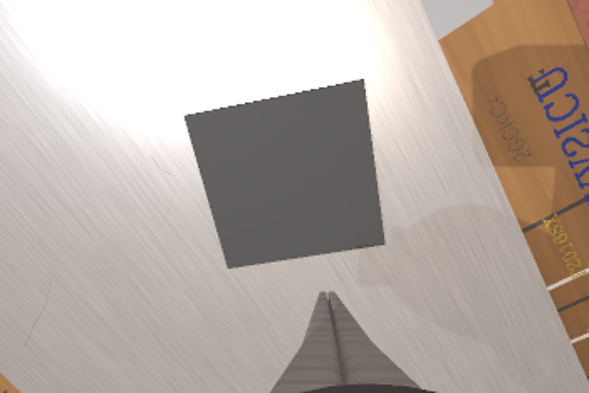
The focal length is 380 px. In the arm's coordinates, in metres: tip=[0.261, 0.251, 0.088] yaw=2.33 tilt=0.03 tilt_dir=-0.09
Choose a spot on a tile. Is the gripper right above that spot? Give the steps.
Tile: at (291, 175)
Going straight down, the gripper lands at: (314, 191)
Offset right in the picture: about -0.012 m
Offset up in the picture: about 0.010 m
Picture right, in the arm's axes = (cos(yaw), sin(yaw)) = (cos(2.33), sin(2.33)) = (-0.688, 0.725)
Picture up, in the arm's axes = (-sin(yaw), cos(yaw)) = (-0.725, -0.688)
Move = offset right * picture right + offset up * picture up = -0.012 * (-0.688, 0.725) + 0.010 * (-0.725, -0.688) = (0.001, -0.016) m
Goal = tip + move = (0.261, 0.251) + (0.001, -0.016) = (0.262, 0.235) m
Length of the move = sqrt(0.001^2 + (-0.016)^2) = 0.016 m
Lined up (within 0.02 m)? 0.016 < 0.02, so yes
